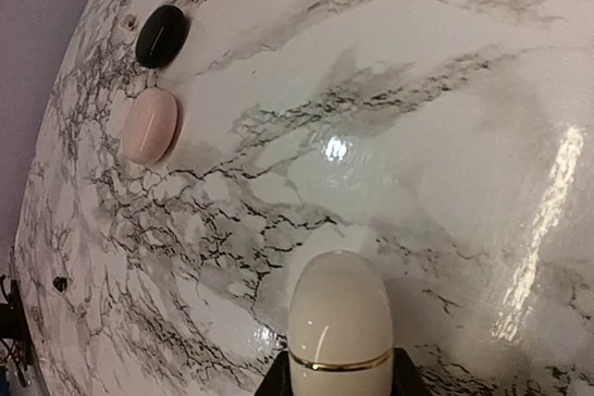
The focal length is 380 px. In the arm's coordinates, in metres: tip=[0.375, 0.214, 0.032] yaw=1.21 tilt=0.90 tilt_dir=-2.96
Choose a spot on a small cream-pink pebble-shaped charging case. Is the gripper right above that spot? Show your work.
Small cream-pink pebble-shaped charging case: at (150, 122)
Where the gripper would land: (381, 352)
Gap right in the image ≈ -0.131 m
Gap up in the image ≈ 0.110 m
Image right, in the arm's axes = (cos(yaw), sin(yaw)) = (cos(1.21), sin(1.21)) = (0.353, 0.936)
Image up, in the arm's axes = (-sin(yaw), cos(yaw)) = (-0.936, 0.353)
Move = gap right × image right + gap up × image up = -0.131 × (0.353, 0.936) + 0.110 × (-0.936, 0.353) = (-0.149, -0.084) m
Goal = tip + move = (0.375, 0.214) + (-0.149, -0.084) = (0.226, 0.130) m
Distance to move = √((-0.149)² + (-0.084)²) = 0.171 m
Lined up (within 0.02 m)? 0.171 ≥ 0.02, so no
